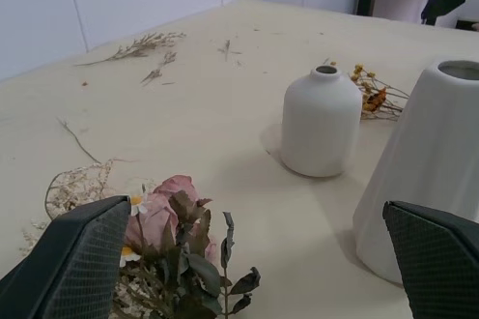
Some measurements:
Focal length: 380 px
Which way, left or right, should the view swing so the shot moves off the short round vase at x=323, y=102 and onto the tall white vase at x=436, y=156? Right.
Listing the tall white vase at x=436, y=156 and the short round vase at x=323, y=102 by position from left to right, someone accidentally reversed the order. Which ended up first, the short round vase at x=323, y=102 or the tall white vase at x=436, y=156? The tall white vase.
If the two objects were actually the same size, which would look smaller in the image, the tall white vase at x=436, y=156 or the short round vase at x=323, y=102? The short round vase.
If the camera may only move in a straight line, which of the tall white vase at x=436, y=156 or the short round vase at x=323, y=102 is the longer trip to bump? The short round vase.
